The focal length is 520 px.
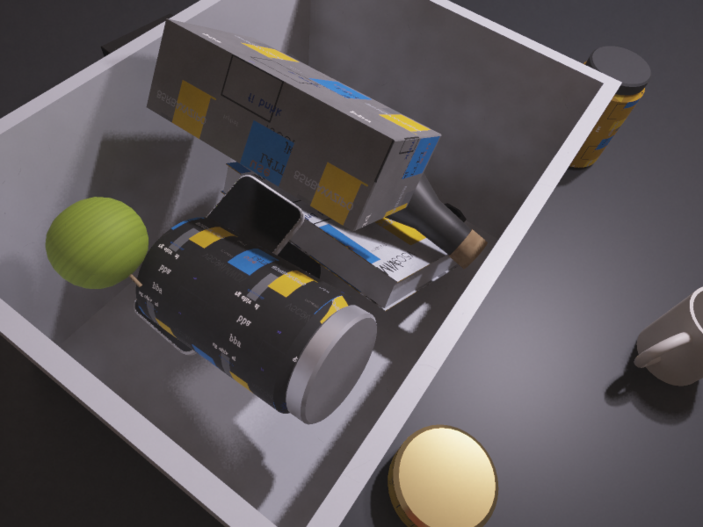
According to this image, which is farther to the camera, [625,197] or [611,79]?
[625,197]

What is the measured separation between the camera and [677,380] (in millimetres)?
500

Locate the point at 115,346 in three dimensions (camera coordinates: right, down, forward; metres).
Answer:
(-0.215, 0.076, 0.472)

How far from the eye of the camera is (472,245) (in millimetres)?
425

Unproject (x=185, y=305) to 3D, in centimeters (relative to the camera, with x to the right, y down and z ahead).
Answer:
(-10.5, 2.7, 33.0)

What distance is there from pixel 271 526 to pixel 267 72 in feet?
0.803

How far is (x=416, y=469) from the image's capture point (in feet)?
1.345

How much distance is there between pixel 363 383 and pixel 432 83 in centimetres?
28.7

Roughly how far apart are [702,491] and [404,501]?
27.6 centimetres

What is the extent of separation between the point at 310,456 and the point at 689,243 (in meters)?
0.499

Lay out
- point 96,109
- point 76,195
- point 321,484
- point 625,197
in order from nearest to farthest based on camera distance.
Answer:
point 96,109 < point 76,195 < point 321,484 < point 625,197

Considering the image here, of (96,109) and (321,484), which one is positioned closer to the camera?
(96,109)

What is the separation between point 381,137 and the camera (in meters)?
0.291

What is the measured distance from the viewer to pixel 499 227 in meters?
0.566

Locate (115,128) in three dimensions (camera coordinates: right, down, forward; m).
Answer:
(-0.175, -0.100, 0.385)

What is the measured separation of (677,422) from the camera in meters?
0.489

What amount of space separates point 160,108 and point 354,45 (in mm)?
233

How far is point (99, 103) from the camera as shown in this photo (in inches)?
14.19

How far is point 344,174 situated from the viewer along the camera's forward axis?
30.7 centimetres

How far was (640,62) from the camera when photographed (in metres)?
0.569

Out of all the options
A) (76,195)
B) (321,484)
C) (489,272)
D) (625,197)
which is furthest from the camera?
(625,197)

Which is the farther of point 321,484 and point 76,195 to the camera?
point 321,484

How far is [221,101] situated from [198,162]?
0.174 metres
